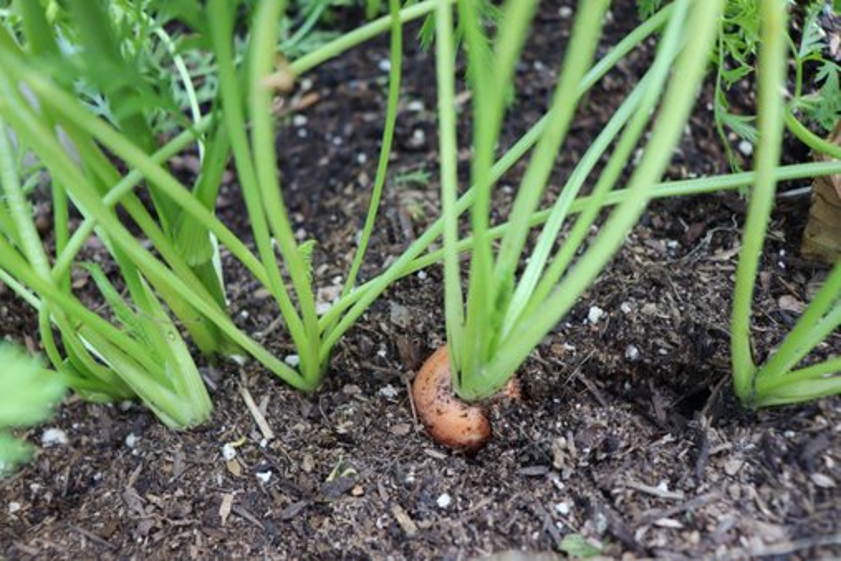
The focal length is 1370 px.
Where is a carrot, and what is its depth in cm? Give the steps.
Pixel: (451, 407)
Edges: (421, 368), (482, 445)
Size in the image = √((482 − 421)² + (445 − 368)²) = 98 px
True size ≈ 2.8 cm
Depth = focal length × true size / size in the image = 1370 × 2.8 / 98 = 39.1 cm
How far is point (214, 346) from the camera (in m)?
0.414
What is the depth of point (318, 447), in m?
0.394
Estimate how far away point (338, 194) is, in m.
0.482
